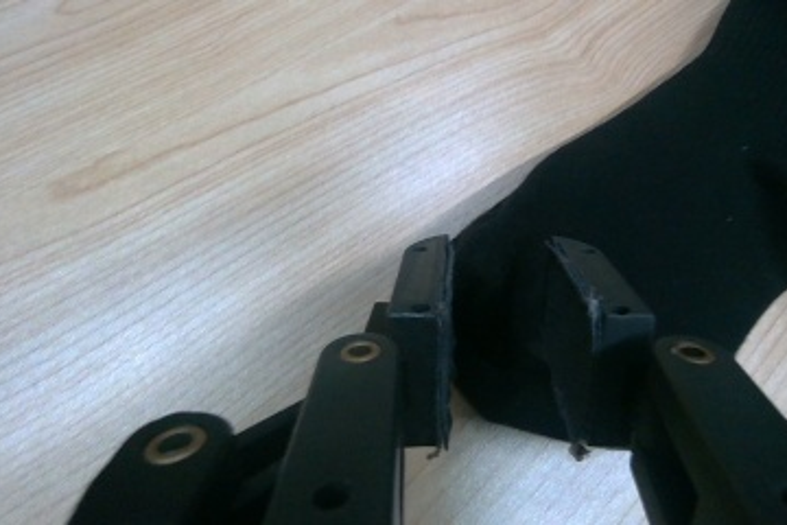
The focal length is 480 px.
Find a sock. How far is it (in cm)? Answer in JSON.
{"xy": [733, 182], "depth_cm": 15.8}
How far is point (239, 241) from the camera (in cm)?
13.2
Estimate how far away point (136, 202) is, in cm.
13.0
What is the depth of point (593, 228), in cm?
12.9
